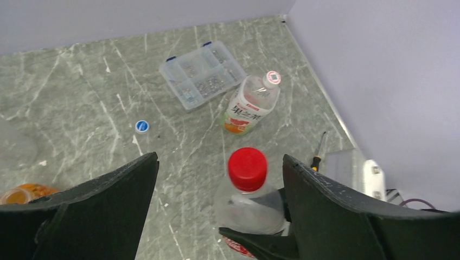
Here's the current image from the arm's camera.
Does reaching the white cap at x=272, y=78 with the camera take a longer move than reaching the red cap at x=248, y=164?

Yes.

Starting at the camera, which would the arm touch after the shorter straight move, the white cap at x=272, y=78 or the red cap at x=248, y=164?

The red cap.

